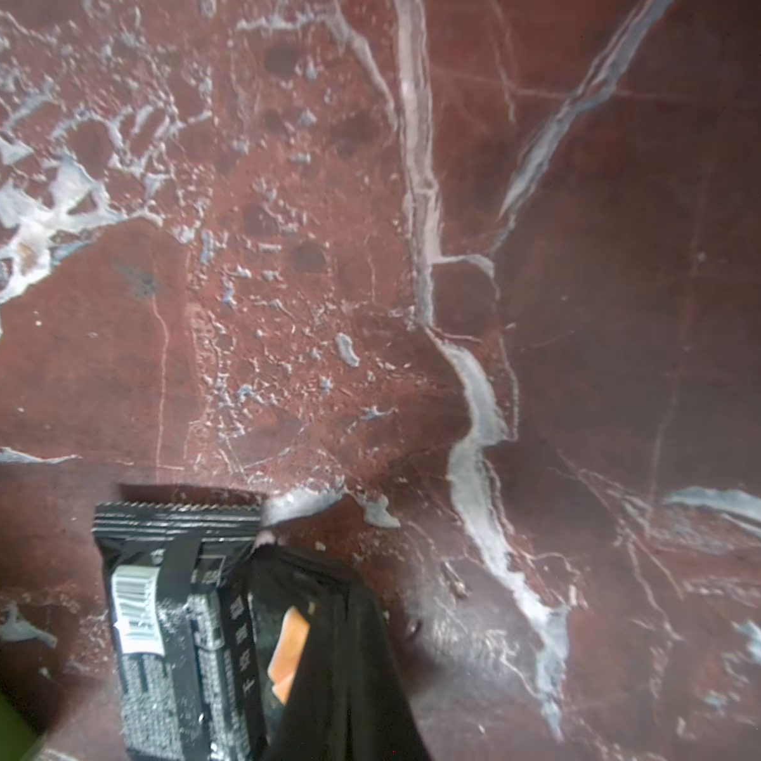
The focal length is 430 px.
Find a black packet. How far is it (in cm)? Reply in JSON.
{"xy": [176, 550], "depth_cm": 12.7}
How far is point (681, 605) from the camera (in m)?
0.117
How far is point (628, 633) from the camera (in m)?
0.120
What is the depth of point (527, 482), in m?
0.122
